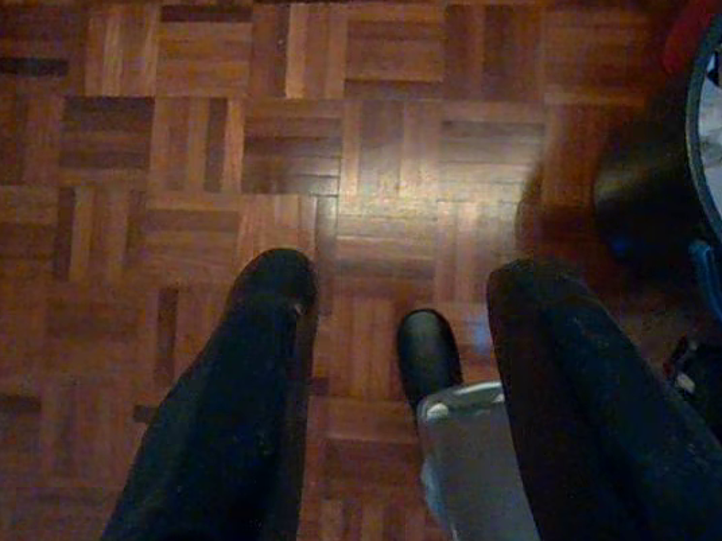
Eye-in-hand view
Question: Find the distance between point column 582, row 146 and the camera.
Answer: I'd say 65.3 cm.

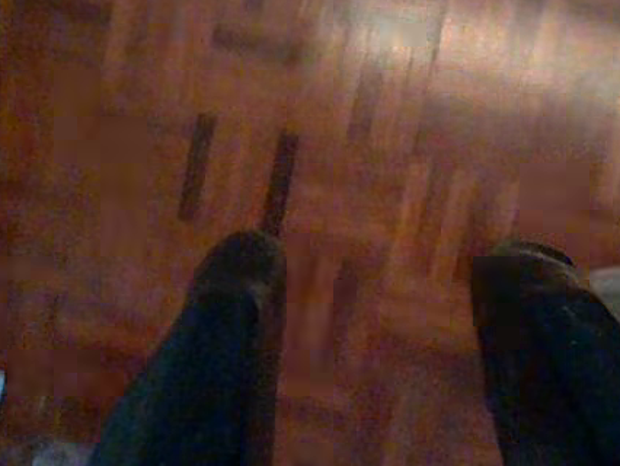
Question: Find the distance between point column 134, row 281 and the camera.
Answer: I'd say 70.8 cm.

